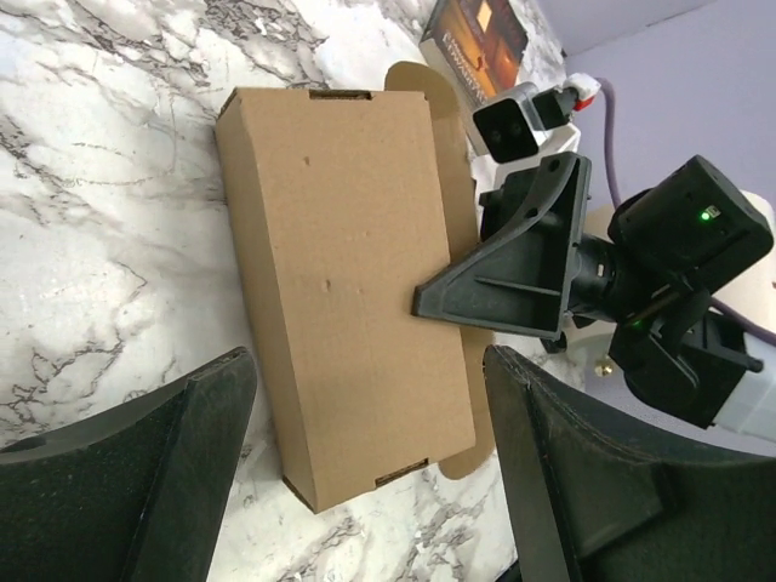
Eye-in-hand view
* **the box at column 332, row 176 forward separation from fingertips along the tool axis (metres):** 0.095
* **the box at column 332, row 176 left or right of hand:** left
